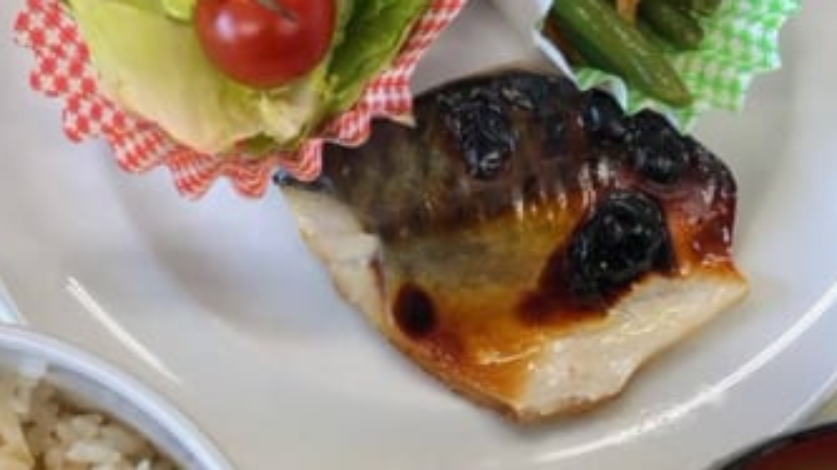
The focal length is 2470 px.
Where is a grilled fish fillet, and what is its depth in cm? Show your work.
Pixel: (526, 237)
Opposite edges: (290, 207), (732, 262)
Size in the image = √((732 - 290)² + (262 - 207)²) = 445 px
Actual size ≈ 8.5 cm
Depth = focal length · actual size / size in the image = 2470 · 8.5 / 445 = 47.2 cm
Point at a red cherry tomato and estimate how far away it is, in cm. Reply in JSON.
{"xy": [265, 13], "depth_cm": 45.7}
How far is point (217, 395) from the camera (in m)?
0.446
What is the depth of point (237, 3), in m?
0.456
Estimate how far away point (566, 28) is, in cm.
47.8
